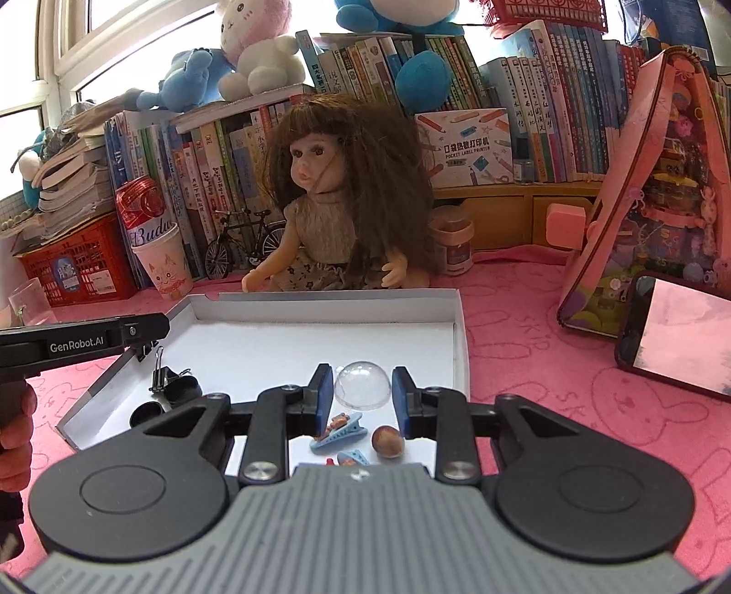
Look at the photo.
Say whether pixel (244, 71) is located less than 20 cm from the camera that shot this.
No
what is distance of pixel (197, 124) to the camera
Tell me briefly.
Depth: 41.1 cm.
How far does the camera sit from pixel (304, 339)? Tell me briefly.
31.5 cm.
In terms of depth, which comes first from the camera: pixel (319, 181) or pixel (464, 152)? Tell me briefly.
Pixel (319, 181), it seems.
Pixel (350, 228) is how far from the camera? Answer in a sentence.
Its depth is about 35.5 cm.
